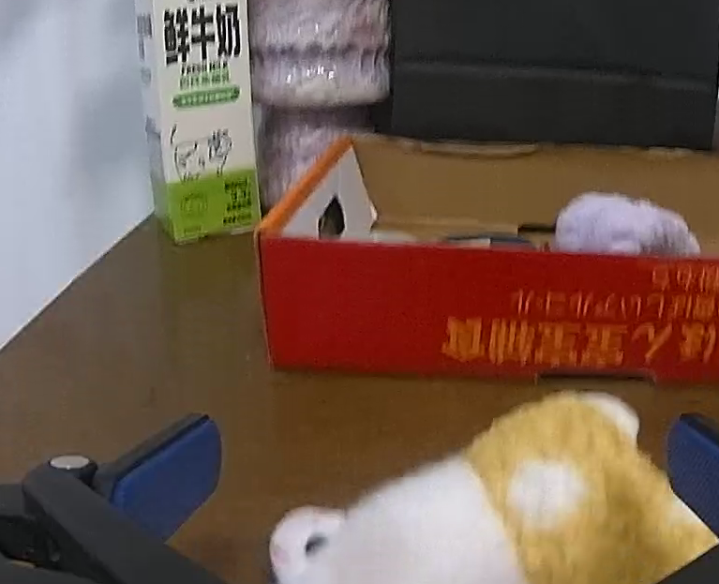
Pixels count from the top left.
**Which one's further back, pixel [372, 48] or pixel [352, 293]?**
pixel [372, 48]

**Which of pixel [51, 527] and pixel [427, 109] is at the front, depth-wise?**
pixel [51, 527]

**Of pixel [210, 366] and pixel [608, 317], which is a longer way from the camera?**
pixel [210, 366]

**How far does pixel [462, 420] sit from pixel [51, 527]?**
24.0 centimetres

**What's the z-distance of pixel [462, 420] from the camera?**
30.6 centimetres

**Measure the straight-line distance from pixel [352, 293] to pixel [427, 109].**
24.8 centimetres

